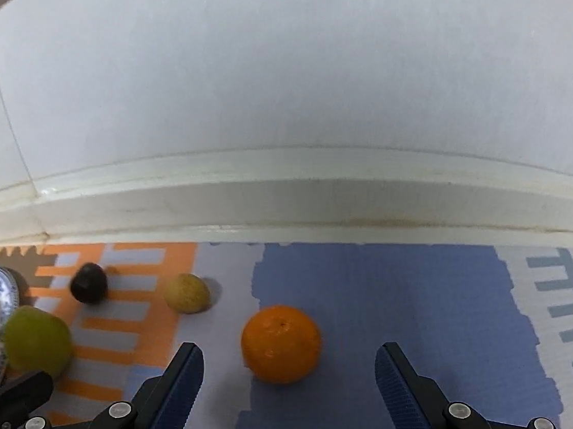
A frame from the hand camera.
<question>If this photo were rotated a quarter turn counterclockwise, would the big orange at (280, 338) end up below or above the small yellow fruit at (186, 294)?</question>
<answer>Above.</answer>
<question>If this photo were mirrored horizontally, which would appear on the right, the big orange at (280, 338) or the small yellow fruit at (186, 294)?</question>
<answer>The small yellow fruit.</answer>
